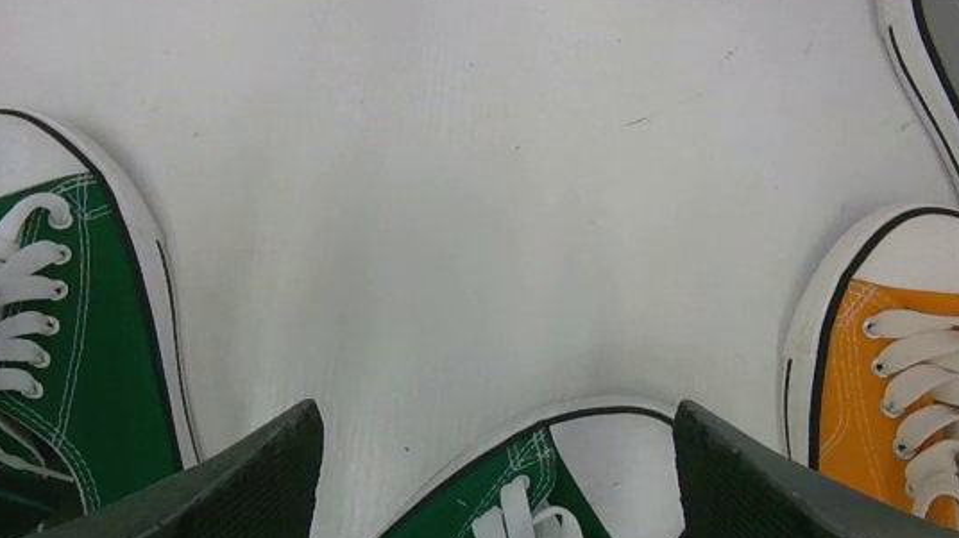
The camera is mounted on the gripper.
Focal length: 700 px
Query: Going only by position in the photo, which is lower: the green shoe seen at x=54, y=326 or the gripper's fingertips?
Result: The gripper's fingertips
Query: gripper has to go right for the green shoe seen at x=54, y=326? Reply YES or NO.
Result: NO
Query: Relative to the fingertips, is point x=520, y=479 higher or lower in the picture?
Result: Lower
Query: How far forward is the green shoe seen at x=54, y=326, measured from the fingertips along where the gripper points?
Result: Around 110 millimeters
